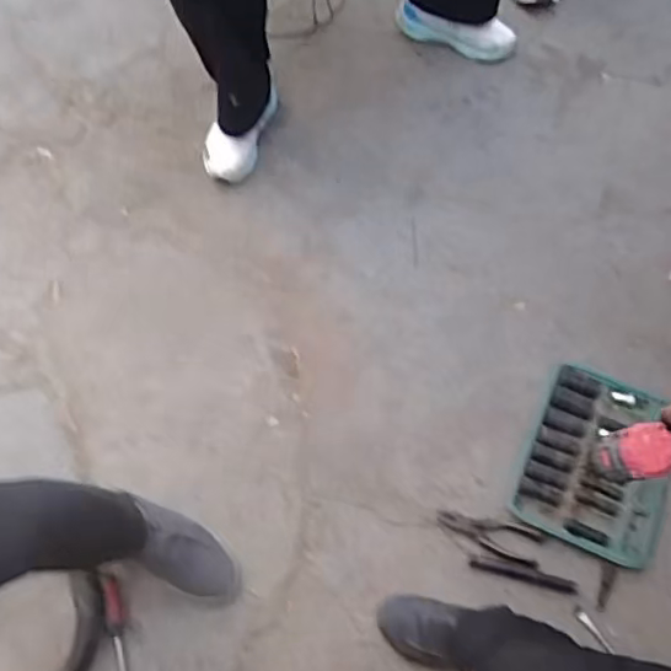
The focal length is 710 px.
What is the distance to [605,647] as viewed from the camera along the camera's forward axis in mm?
1154

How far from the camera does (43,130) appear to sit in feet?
5.155

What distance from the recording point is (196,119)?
1591 millimetres

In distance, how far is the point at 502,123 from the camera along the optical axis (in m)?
1.577

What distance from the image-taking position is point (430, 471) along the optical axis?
1280mm

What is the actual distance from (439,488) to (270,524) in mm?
303

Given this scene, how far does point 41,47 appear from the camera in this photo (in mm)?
1582

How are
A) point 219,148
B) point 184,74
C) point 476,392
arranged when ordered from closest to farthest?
point 476,392
point 219,148
point 184,74

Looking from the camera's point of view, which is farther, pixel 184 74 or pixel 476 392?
pixel 184 74

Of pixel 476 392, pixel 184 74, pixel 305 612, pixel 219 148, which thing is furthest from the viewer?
pixel 184 74

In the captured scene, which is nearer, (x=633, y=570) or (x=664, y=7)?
(x=633, y=570)

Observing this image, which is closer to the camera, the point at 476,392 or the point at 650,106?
the point at 476,392

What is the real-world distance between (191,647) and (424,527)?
0.433 m

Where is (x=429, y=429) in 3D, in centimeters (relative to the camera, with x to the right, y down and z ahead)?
(17.4, 17.4, 131.7)

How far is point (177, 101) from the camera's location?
1.664 metres

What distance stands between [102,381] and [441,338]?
2.150 ft

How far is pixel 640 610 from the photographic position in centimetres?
118.2

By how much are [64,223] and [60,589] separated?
0.715 meters

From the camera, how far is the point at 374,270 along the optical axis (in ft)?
4.801

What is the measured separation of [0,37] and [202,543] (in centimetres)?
126.7

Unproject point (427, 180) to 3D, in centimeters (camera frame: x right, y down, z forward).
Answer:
(19.8, -33.7, 154.2)

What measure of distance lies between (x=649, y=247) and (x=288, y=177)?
2.469 ft

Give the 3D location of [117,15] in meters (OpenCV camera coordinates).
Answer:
(-0.520, -0.762, 1.695)
